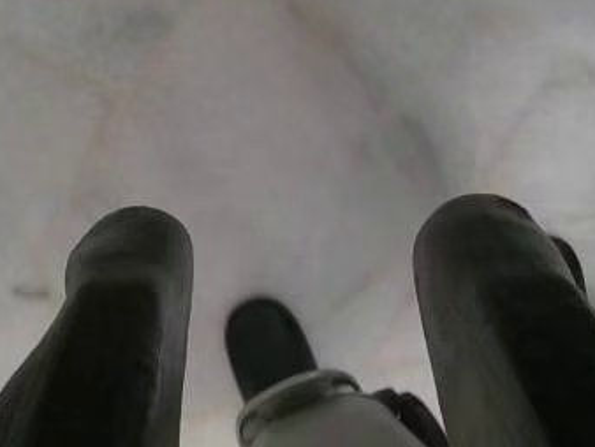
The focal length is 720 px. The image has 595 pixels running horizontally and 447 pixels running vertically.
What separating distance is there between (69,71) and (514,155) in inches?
15.22

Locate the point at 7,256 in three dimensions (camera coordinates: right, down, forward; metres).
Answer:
(-0.246, 0.028, 0.594)

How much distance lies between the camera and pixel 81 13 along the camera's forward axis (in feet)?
1.94

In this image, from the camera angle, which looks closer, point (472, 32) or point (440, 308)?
point (440, 308)

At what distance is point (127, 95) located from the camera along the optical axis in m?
0.59

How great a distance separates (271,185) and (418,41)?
0.575ft

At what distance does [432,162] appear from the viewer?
620mm

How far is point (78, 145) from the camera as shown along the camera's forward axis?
23.40 inches

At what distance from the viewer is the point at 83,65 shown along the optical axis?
592 mm

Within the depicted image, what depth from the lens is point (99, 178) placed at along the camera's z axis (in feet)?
1.96

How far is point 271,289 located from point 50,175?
21.1 centimetres

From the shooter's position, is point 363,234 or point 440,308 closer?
point 440,308

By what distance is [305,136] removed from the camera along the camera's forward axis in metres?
0.61

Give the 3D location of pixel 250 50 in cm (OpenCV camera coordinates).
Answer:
(-4.0, -14.7, 60.2)

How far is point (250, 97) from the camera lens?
0.60 metres

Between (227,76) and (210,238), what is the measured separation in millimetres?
138

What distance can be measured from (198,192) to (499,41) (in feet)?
0.95

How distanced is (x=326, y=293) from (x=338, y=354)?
54 millimetres

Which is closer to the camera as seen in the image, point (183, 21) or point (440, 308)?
point (440, 308)

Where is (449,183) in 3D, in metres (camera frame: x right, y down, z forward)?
(0.129, -0.034, 0.622)

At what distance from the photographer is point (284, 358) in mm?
584
